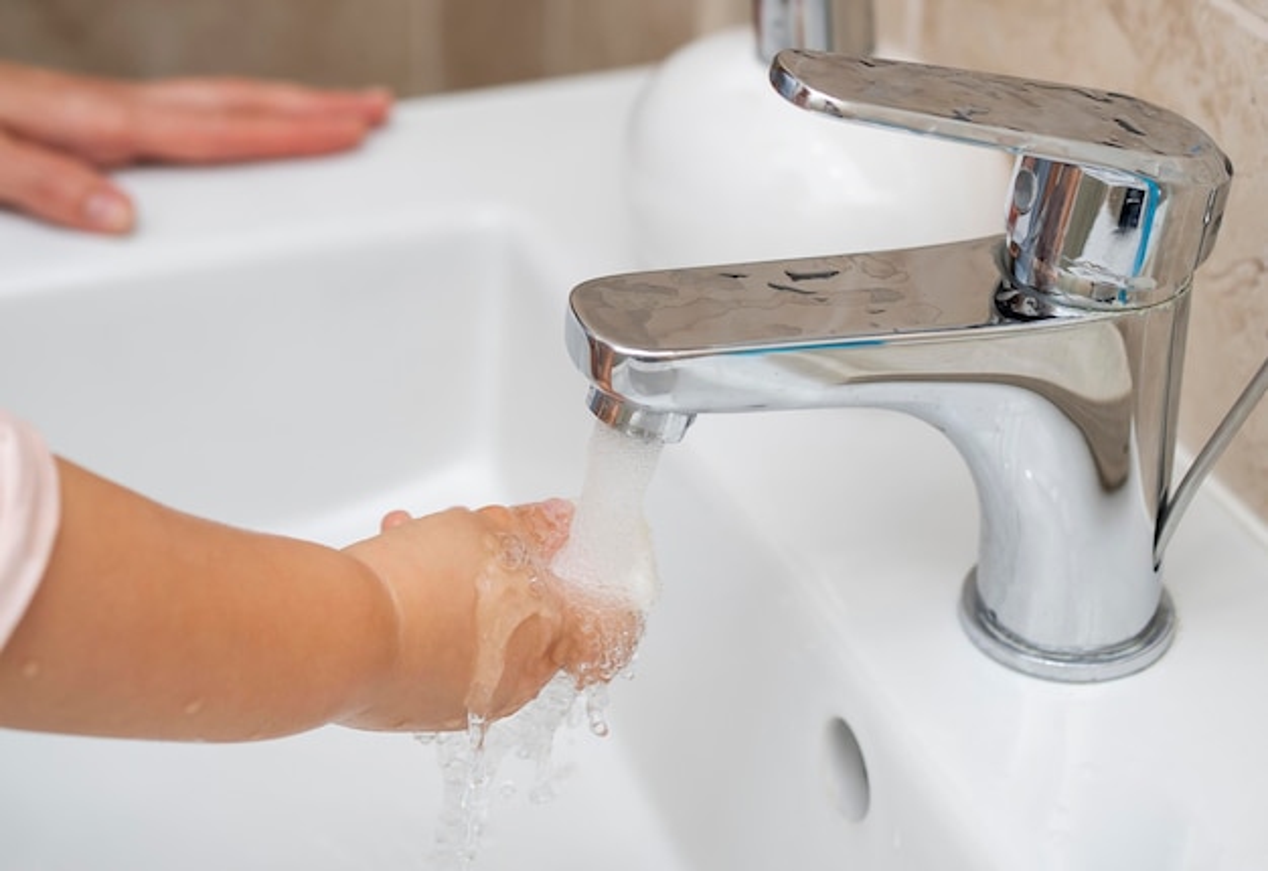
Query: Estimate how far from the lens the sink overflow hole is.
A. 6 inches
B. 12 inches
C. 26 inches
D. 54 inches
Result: C. 26 inches
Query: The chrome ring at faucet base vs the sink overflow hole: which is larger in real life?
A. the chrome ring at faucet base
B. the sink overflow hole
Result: A. the chrome ring at faucet base
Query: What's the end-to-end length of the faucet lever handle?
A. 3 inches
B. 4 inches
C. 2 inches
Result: B. 4 inches
